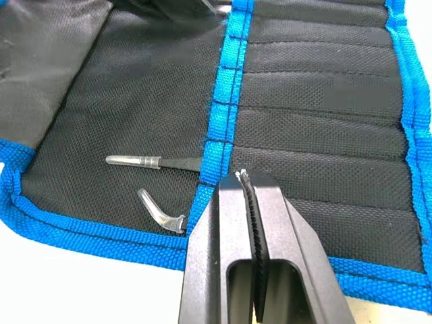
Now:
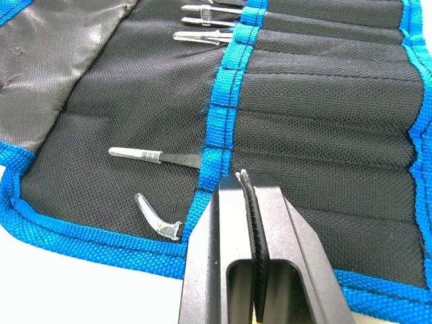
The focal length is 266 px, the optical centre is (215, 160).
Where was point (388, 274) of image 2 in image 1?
[387, 260]
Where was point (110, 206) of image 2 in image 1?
[114, 202]
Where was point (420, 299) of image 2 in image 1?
[418, 283]
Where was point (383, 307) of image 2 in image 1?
[383, 292]
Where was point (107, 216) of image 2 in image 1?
[111, 211]
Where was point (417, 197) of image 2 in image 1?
[413, 185]
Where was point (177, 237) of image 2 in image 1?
[182, 231]
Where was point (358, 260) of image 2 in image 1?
[358, 248]
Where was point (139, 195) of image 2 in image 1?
[142, 190]
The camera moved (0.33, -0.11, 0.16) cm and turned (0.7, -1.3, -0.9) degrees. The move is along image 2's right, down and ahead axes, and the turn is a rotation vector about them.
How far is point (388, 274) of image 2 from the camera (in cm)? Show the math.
Match in image 1: (387, 260)
Lens distortion: small
Without the rotation = (387, 260) rotated by (-0.7, 1.3, 0.9) degrees = (395, 268)
Shift in x = 395 − 388 = 7 px, too small to triangulate
Estimated depth ≈ 8.7 cm
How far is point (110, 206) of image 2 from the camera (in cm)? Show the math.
Match in image 1: (114, 202)
Lens distortion: small
Without the rotation = (114, 202) rotated by (-0.7, 1.3, 0.9) degrees = (120, 203)
Shift in x = 120 − 110 = 10 px
Pixels from centre = 120 − 215 = -95 px
Depth = (focal length × move right − pixels from centre × move ahead) ÷ shift = (266 × 0.33 − (-95) × 0.16) ÷ 10 = (87.78 − (-15.2)) ÷ 10 = 102.98 ÷ 10 = 10.3 cm
